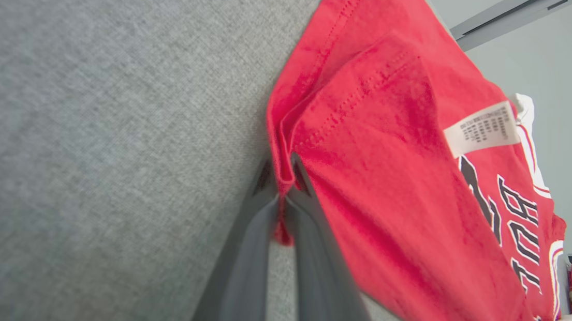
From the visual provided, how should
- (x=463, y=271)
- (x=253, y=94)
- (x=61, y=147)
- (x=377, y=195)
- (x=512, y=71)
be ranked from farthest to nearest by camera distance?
1. (x=512, y=71)
2. (x=463, y=271)
3. (x=377, y=195)
4. (x=253, y=94)
5. (x=61, y=147)

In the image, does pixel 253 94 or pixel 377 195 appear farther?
pixel 377 195

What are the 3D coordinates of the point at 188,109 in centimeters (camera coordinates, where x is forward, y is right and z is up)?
(8.2, -3.3, 1.7)

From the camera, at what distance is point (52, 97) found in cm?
6.2

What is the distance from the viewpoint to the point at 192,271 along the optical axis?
0.078 m

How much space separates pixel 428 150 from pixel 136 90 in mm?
152

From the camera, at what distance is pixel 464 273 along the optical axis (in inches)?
5.92

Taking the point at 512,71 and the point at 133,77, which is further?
the point at 512,71

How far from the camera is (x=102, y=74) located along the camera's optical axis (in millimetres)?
69

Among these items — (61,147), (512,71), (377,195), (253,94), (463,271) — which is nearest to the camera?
(61,147)

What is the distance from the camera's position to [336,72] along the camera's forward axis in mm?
118

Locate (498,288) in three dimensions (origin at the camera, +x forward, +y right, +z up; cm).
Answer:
(17.3, 14.3, -8.6)

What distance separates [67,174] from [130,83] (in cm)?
3.1

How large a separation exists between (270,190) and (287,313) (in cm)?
4.8

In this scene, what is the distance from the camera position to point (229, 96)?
91mm

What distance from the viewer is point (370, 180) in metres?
0.121

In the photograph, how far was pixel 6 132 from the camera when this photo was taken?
5.6 cm

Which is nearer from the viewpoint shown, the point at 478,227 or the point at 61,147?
the point at 61,147

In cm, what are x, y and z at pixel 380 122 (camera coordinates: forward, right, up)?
(13.1, 4.9, 2.0)

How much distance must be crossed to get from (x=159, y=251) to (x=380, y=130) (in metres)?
0.112

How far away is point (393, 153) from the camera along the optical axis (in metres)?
0.129

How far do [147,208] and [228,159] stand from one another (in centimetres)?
3.0

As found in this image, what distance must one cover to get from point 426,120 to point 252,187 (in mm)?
112
